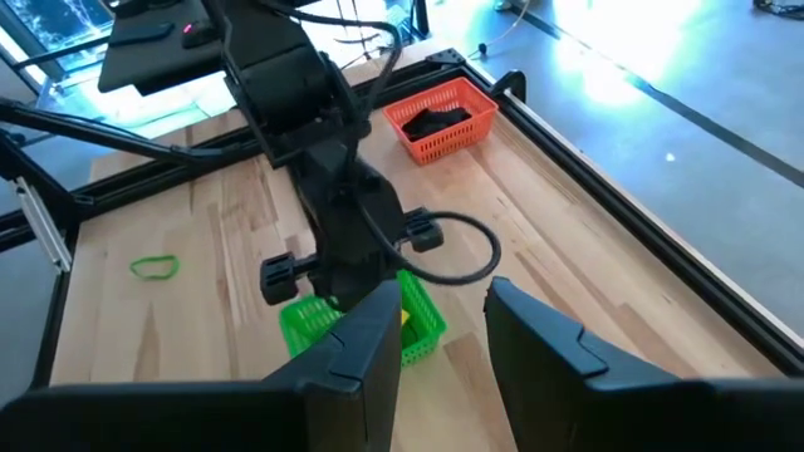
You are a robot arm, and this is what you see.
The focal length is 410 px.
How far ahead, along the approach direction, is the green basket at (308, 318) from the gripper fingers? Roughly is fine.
Approximately 30cm.
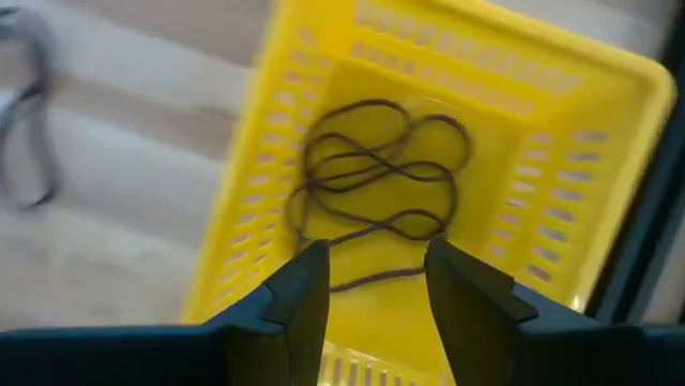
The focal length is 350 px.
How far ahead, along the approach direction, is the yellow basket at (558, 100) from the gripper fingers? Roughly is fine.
Approximately 3cm.
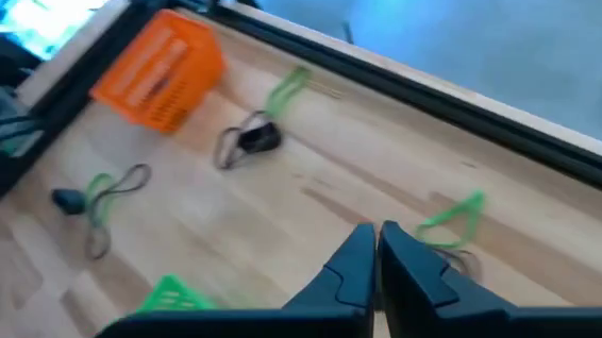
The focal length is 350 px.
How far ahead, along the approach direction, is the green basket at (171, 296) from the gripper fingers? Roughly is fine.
Approximately 16cm.
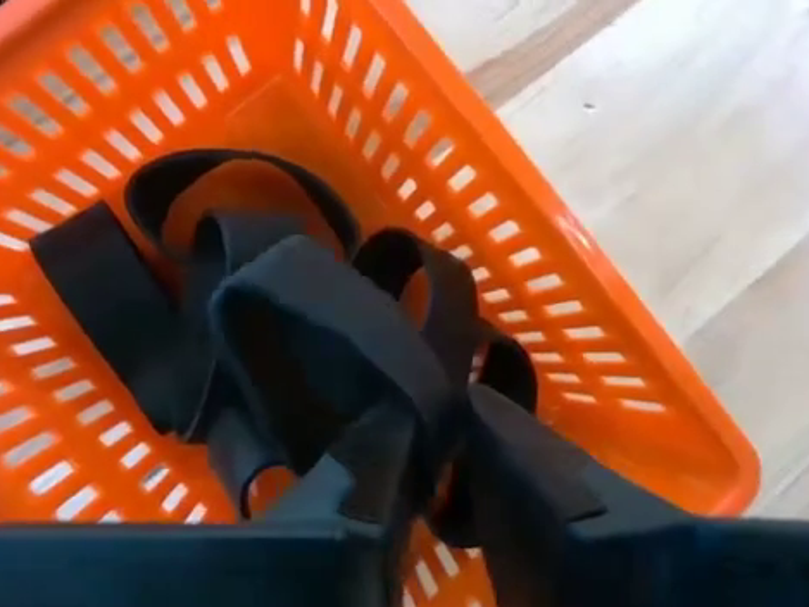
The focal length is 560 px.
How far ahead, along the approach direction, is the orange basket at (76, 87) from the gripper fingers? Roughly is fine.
Approximately 2cm.
